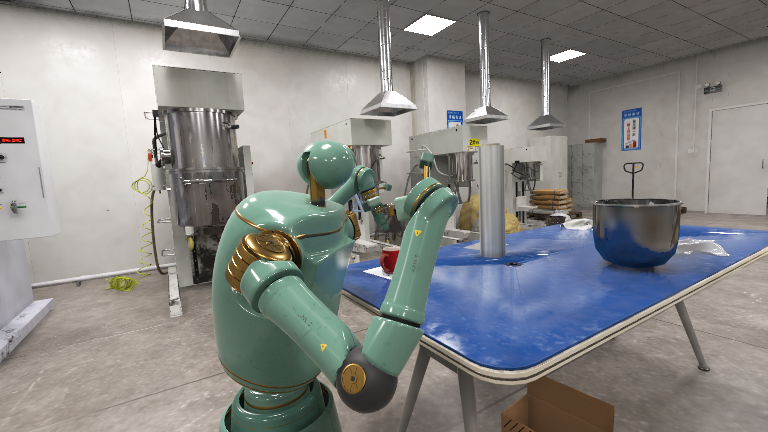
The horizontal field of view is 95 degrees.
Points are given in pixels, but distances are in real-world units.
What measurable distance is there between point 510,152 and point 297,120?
4.198 metres

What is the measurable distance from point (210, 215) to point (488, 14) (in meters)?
4.660

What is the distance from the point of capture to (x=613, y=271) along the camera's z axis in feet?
4.241

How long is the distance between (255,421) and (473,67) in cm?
822.0

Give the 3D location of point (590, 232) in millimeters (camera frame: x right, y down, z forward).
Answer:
(1218, 97, 2081)

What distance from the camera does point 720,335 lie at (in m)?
2.357

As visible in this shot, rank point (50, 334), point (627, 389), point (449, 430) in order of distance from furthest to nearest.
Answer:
1. point (50, 334)
2. point (627, 389)
3. point (449, 430)

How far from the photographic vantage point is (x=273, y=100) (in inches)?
231.64

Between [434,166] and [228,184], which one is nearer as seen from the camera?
[228,184]

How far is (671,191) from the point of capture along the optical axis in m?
8.321

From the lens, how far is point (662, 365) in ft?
6.706

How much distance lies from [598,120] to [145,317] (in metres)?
10.762

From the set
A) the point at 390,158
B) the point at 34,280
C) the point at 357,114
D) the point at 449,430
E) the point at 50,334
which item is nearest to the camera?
the point at 449,430

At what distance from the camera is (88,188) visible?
15.440 feet

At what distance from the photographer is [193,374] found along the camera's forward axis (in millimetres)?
2221

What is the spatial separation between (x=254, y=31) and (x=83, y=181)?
3171 millimetres

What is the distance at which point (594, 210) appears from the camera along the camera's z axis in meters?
1.382

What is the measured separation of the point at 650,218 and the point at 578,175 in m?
9.615

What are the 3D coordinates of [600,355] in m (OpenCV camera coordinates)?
(1.342, 0.865, 2.188)

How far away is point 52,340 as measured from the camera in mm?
2857

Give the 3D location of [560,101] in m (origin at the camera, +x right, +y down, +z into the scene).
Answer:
(5.007, -3.248, 10.011)

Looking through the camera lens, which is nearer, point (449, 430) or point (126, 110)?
point (449, 430)

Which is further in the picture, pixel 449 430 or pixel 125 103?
pixel 125 103
